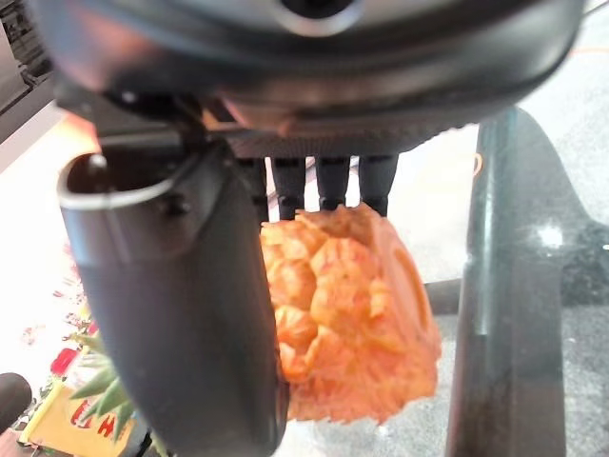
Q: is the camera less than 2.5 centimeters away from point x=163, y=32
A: No.
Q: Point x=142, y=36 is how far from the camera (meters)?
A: 0.041 meters.
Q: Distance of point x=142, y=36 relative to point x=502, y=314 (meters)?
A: 0.202 meters.
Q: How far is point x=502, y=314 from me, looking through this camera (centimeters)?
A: 16.8 centimeters.
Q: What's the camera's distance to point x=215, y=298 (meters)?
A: 0.050 meters.
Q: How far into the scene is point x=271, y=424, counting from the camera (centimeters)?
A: 7.4 centimeters.
